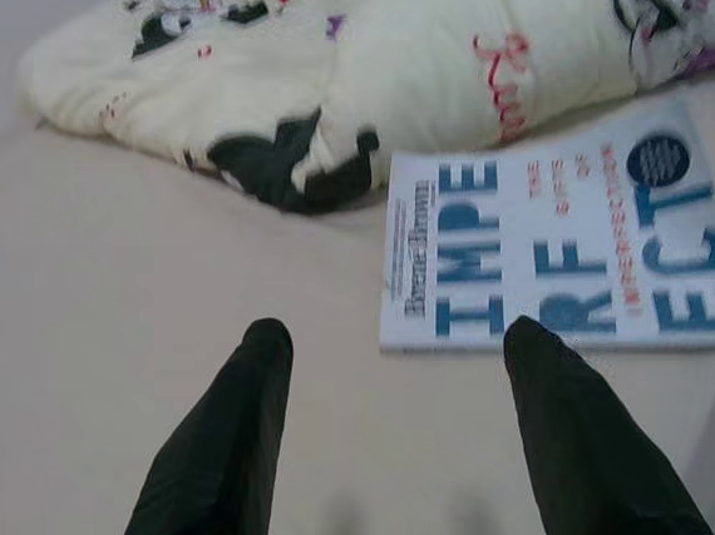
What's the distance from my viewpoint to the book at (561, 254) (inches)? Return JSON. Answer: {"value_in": 12.2}
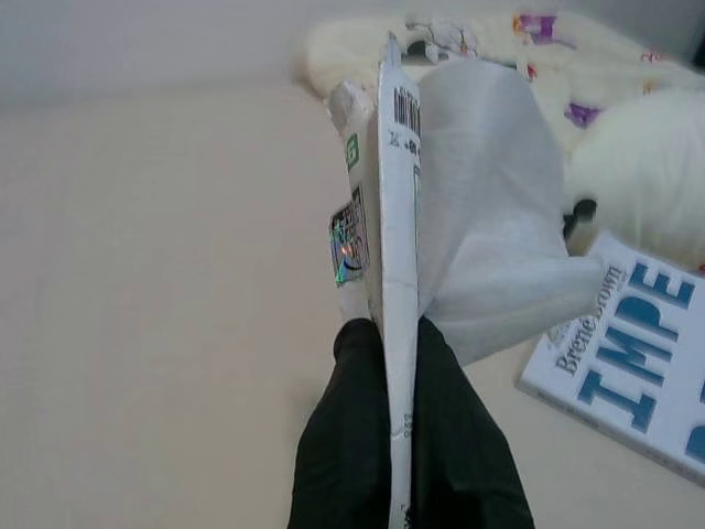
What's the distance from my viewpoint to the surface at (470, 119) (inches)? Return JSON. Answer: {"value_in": 5.0}
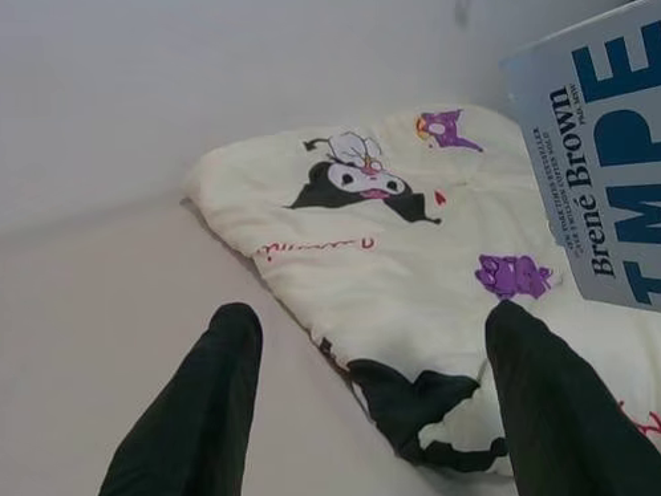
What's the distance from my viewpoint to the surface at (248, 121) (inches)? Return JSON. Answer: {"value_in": 33.6}
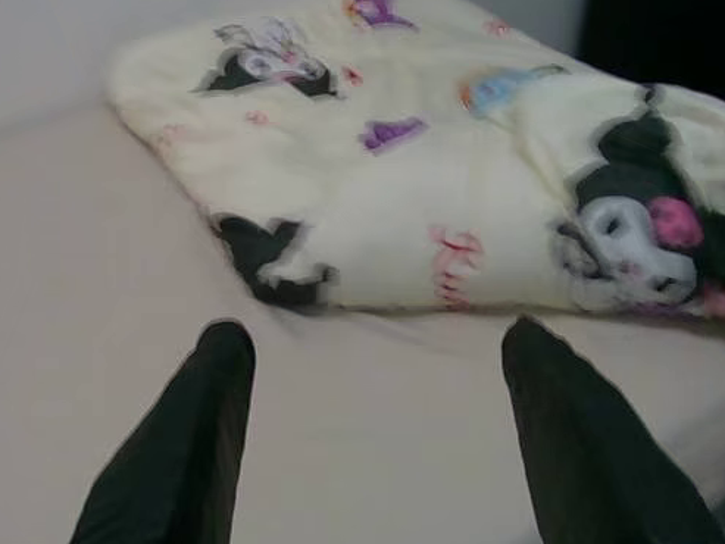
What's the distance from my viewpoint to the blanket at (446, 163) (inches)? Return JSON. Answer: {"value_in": 22.0}
